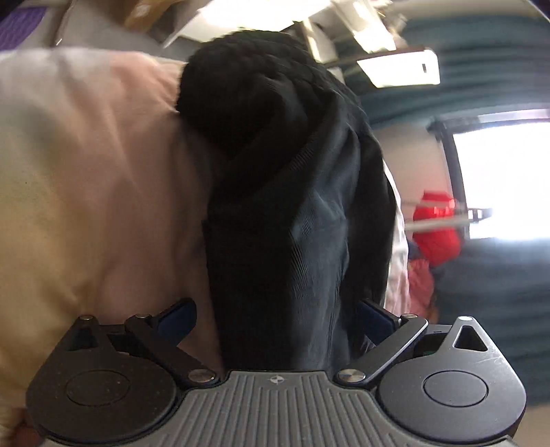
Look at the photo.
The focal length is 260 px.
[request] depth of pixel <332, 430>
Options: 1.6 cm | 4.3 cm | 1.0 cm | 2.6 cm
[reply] 4.3 cm
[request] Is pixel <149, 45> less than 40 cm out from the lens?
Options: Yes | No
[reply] No
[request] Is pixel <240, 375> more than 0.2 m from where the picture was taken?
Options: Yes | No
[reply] No
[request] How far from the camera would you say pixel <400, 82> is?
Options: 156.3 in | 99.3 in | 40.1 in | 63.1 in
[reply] 40.1 in
